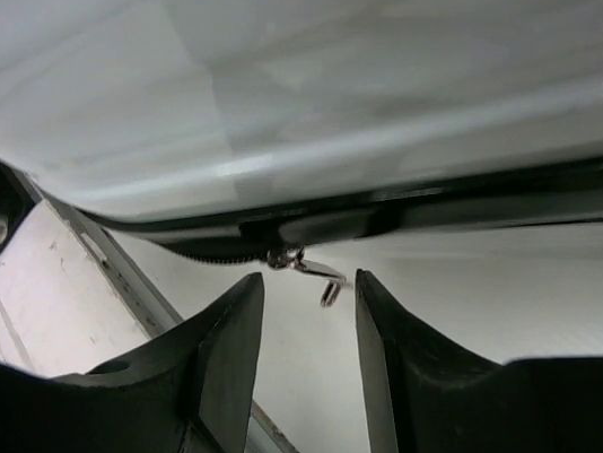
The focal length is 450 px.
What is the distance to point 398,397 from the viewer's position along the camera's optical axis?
65mm

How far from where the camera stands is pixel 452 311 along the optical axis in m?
0.21

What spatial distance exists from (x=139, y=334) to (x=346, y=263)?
0.15 metres

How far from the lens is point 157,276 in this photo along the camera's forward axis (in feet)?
0.98

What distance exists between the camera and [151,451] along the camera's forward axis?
6.0cm

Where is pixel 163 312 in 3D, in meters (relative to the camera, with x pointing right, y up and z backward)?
(-0.088, -0.055, -0.289)

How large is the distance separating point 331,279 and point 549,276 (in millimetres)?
106

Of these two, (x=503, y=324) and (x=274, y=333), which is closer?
(x=503, y=324)

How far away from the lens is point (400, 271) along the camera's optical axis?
0.735ft

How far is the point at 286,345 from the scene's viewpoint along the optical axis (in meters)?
0.24

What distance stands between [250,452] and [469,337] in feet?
0.43

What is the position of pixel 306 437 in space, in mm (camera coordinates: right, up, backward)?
(3, -107, -226)

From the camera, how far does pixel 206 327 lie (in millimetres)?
97

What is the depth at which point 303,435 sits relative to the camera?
0.743 ft

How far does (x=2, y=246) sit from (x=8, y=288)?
4.1 cm

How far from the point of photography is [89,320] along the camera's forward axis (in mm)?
316

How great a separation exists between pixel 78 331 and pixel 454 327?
256 mm

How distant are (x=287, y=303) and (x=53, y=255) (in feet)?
0.69

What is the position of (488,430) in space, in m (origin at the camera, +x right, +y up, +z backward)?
(0.016, -0.018, -0.038)

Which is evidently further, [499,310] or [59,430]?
[499,310]

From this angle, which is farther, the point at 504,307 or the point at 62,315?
the point at 62,315

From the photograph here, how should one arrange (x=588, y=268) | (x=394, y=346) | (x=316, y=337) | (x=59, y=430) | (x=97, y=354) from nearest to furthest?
1. (x=59, y=430)
2. (x=394, y=346)
3. (x=588, y=268)
4. (x=316, y=337)
5. (x=97, y=354)

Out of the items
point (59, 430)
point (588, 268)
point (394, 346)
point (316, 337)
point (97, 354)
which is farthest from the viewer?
point (97, 354)
